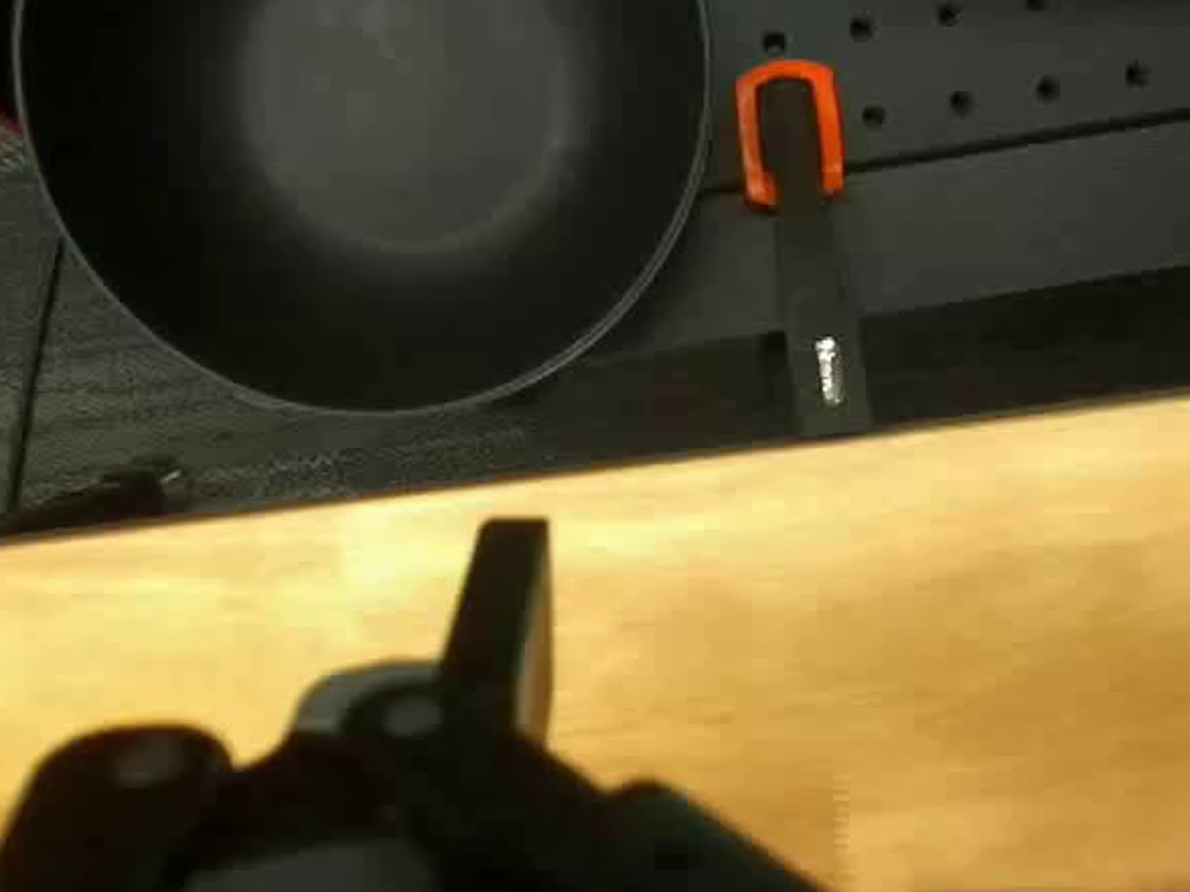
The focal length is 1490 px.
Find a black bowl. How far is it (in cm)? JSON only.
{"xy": [369, 55], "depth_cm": 50.4}
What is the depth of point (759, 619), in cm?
43.8
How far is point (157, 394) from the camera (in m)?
1.389
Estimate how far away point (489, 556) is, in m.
0.145
